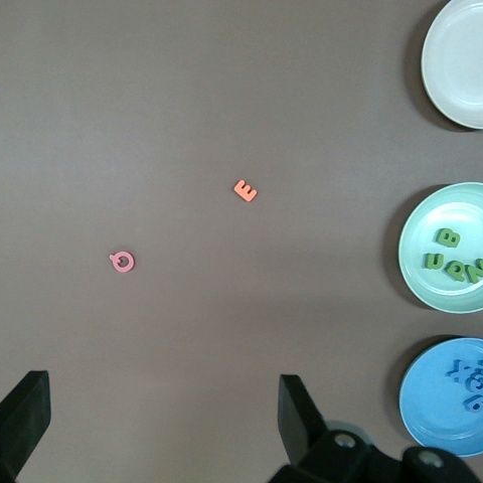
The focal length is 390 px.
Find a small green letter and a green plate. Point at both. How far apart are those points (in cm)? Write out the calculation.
Small green letter: pixel (449, 238), depth ≈ 58.7 cm
Green plate: pixel (466, 208), depth ≈ 58.9 cm
Difference across the image ≈ 5.4 cm
Depth difference = 58.9 - 58.7 = 0.2 cm
Distance = sqrt(difference across the image^2 + depth difference^2) = sqrt(5.4^2 + 0.2^2) = 5.4 cm
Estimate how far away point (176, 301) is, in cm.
61.8
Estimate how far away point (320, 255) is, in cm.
60.6
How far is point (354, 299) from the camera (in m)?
0.614
